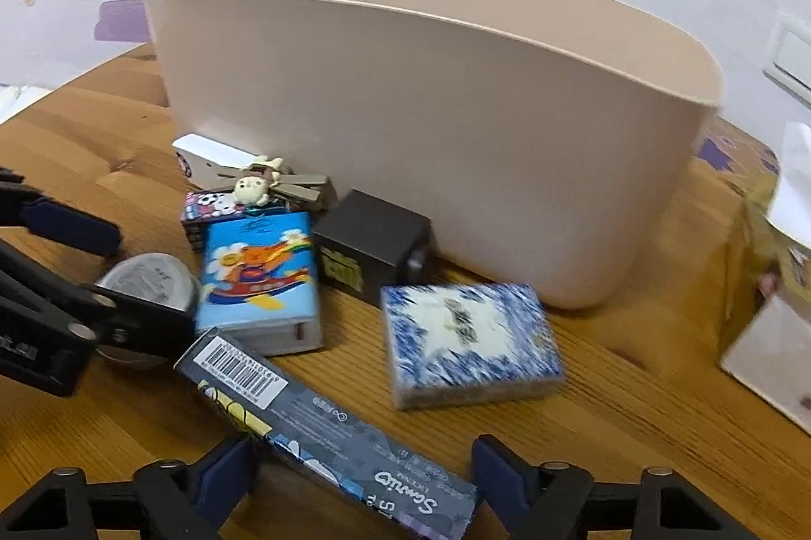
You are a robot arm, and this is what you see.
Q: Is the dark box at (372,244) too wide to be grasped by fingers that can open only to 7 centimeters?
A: no
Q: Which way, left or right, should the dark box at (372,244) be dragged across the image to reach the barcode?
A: left
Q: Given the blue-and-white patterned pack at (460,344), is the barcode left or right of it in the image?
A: left
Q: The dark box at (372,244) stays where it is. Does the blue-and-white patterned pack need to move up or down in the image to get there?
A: up
